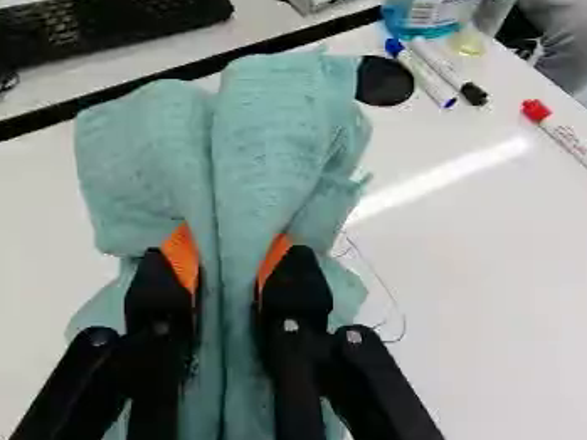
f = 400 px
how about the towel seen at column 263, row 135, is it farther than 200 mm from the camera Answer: No.
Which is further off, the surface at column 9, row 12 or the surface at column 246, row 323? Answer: The surface at column 9, row 12.
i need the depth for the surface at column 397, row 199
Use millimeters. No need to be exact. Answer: Roughly 415 mm.
